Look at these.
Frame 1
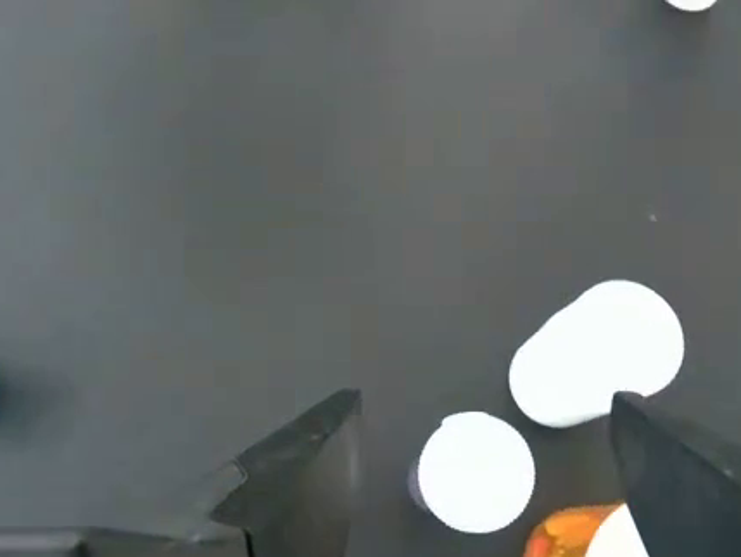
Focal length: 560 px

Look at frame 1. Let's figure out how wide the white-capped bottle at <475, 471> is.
0.027 m
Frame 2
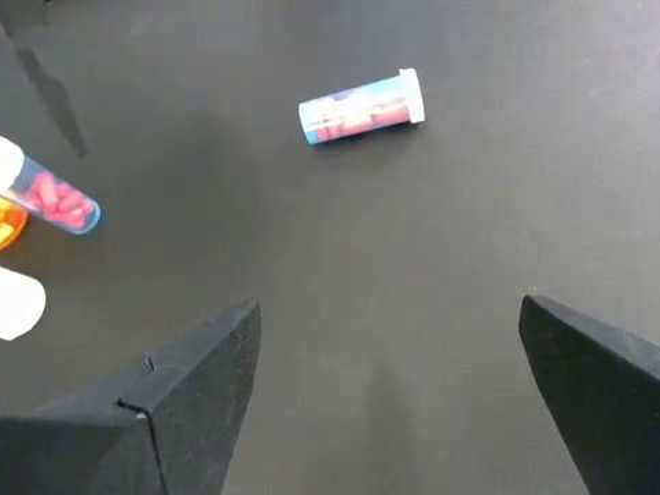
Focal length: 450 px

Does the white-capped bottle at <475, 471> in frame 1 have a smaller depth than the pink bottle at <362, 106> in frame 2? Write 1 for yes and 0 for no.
1
